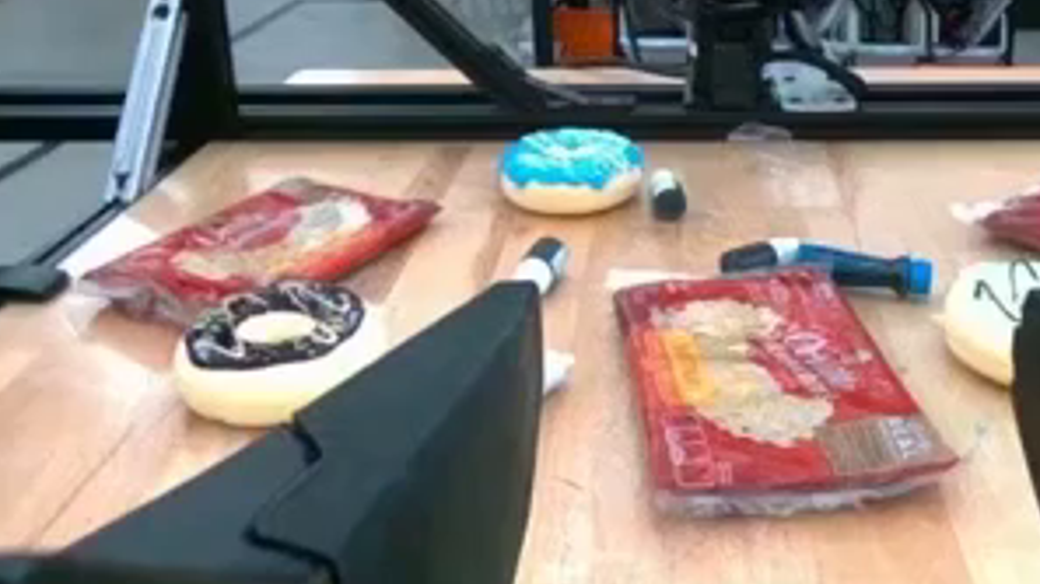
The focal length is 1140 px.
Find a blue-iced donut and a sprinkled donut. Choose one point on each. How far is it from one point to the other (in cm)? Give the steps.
Blue-iced donut: pixel (569, 166), depth ≈ 64.1 cm
Sprinkled donut: pixel (288, 337), depth ≈ 45.1 cm
Gap in the image plane ≈ 11.5 cm
Depth gap = 64.1 - 45.1 = 19.0 cm
Distance = sqrt(gap in the image plane^2 + depth gap^2) = sqrt(11.5^2 + 19.0^2) = 22.2 cm
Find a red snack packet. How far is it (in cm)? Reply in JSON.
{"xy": [786, 428], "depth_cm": 40.7}
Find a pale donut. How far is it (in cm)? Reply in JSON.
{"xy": [989, 288], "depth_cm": 47.9}
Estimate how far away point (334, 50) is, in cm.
366.1
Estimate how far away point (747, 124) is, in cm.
75.4
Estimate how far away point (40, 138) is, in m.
0.780
